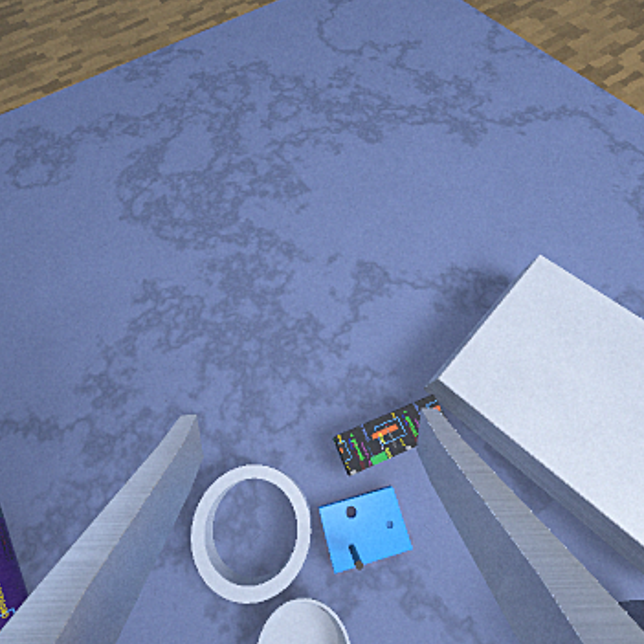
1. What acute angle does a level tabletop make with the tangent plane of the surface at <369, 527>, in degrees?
Around 0°
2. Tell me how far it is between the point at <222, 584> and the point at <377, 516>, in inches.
Around 5.2 inches
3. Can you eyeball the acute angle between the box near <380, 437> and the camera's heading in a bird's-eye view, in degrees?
Around 66°
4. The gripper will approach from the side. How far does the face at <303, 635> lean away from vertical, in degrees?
Around 90°
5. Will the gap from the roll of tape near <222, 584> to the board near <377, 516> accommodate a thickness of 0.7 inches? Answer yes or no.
No
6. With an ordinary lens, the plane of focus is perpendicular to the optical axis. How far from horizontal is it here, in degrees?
Around 22°
